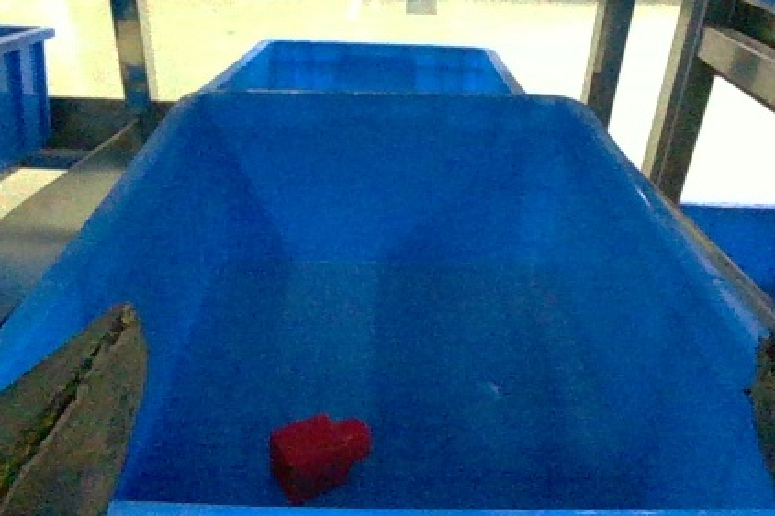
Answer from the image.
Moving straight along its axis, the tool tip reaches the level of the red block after 0.211 metres.
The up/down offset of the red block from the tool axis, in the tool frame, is 0.277 metres down.
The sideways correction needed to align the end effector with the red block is 0.043 metres to the left.
